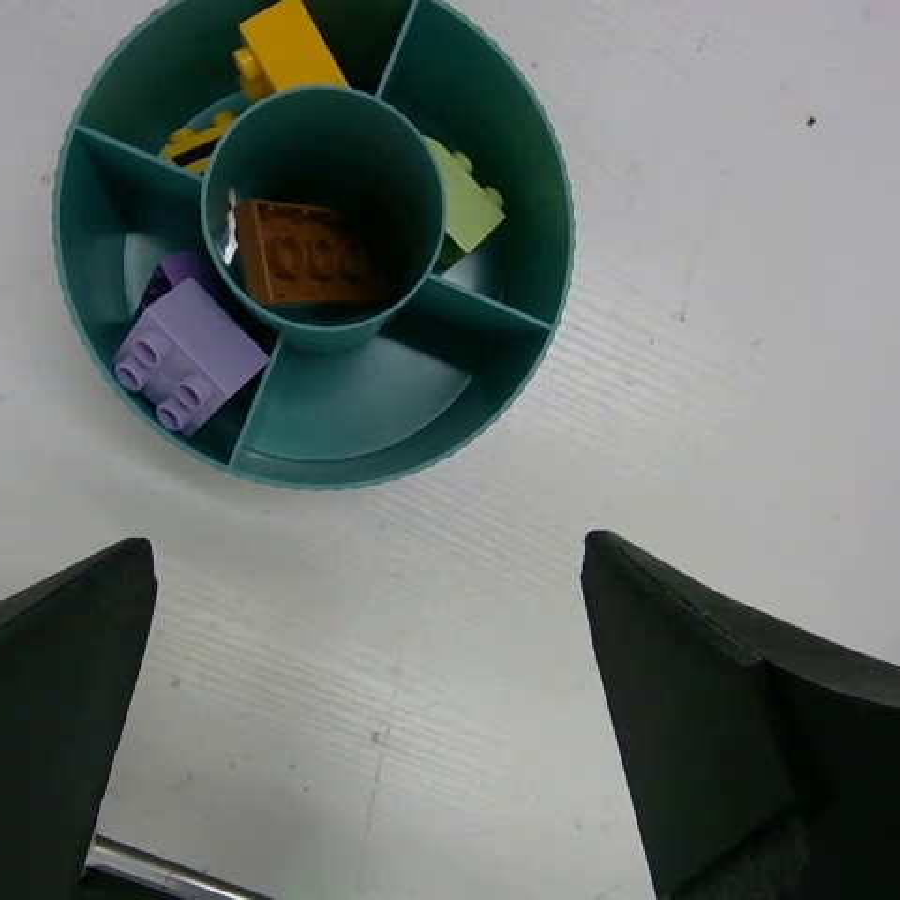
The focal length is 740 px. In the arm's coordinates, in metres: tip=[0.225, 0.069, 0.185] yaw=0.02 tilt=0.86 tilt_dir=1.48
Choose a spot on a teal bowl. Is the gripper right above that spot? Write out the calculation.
Teal bowl: at (366, 394)
Going straight down, the gripper lands at: (334, 491)
Gap right in the picture: about 0.011 m
Gap up in the picture: about 0.040 m
Picture right, in the arm's axes = (cos(yaw), sin(yaw)) = (cos(0.02), sin(0.02)) = (1.000, 0.020)
Picture up, in the arm's axes = (-sin(yaw), cos(yaw)) = (-0.020, 1.000)
Move = gap right * picture right + gap up * picture up = 0.011 * (1.000, 0.020) + 0.040 * (-0.020, 1.000) = (0.010, 0.040) m
Target = tip + move = (0.225, 0.069) + (0.010, 0.040) = (0.235, 0.109) m
Distance to move = sqrt(0.010^2 + 0.040^2) = 0.041 m
Lined up (within 0.02 m)? 0.041 >= 0.02, so no
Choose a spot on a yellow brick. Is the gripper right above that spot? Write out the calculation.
Yellow brick: at (284, 55)
Going straight down, the gripper lands at: (334, 491)
Gap right in the picture: about -0.017 m
Gap up in the picture: about 0.131 m
Picture right, in the arm's axes = (cos(yaw), sin(yaw)) = (cos(0.02), sin(0.02)) = (1.000, 0.020)
Picture up, in the arm's axes = (-sin(yaw), cos(yaw)) = (-0.020, 1.000)
Move = gap right * picture right + gap up * picture up = -0.017 * (1.000, 0.020) + 0.131 * (-0.020, 1.000) = (-0.020, 0.131) m
Target = tip + move = (0.225, 0.069) + (-0.020, 0.131) = (0.205, 0.200) m
Distance to move = sqrt((-0.020)^2 + 0.131^2) = 0.133 m
Lined up (within 0.02 m)? 0.133 >= 0.02, so no
